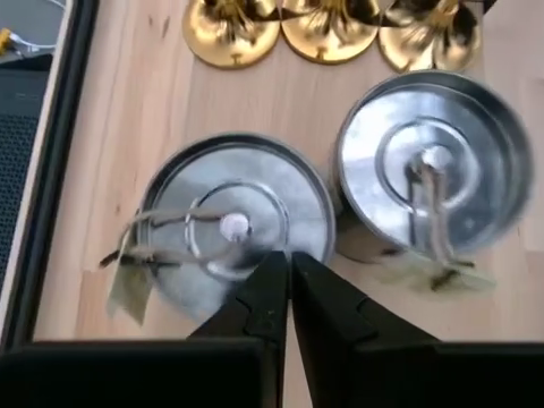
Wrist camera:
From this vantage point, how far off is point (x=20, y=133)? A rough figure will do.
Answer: Point (x=20, y=133) sits about 0.56 metres away.
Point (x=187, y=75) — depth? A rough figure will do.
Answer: I'd estimate 0.41 metres.
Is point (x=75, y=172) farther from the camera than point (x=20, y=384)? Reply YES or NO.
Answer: YES
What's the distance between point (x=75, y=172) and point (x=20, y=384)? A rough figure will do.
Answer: It's about 0.40 metres.
